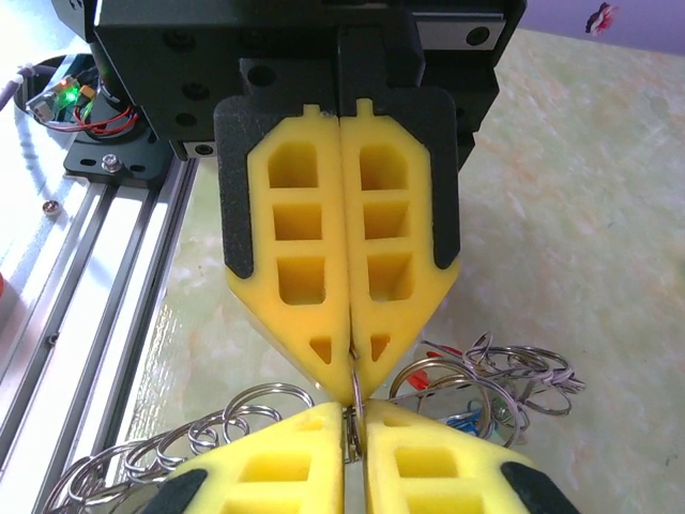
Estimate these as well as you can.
Is the spot at pixel x=459, y=318 set back farther from the camera than the spot at pixel x=385, y=152? Write 1 for yes and 0 for no.
1
Please compare the spot at pixel x=347, y=364 and the spot at pixel x=578, y=368 and say which is nearer to the camera.
the spot at pixel x=347, y=364
How far away does the spot at pixel x=232, y=470 sit from the point where this was shot?
around 2.5 inches
Is it more than 20 inches from the camera to the spot at pixel x=636, y=197? Write 1 for yes and 0 for no.
0
